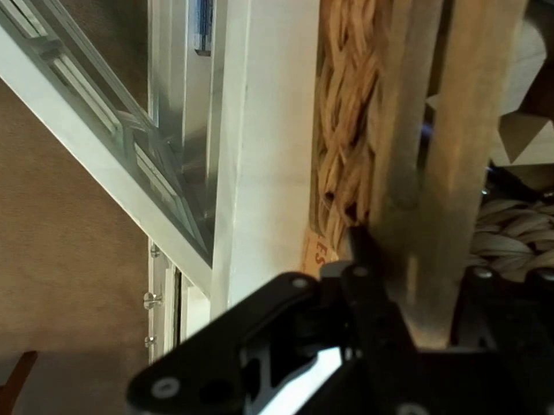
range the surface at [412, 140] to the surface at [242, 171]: 0.195 m
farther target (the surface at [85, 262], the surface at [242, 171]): The surface at [85, 262]
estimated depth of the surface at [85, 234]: 1.378 m
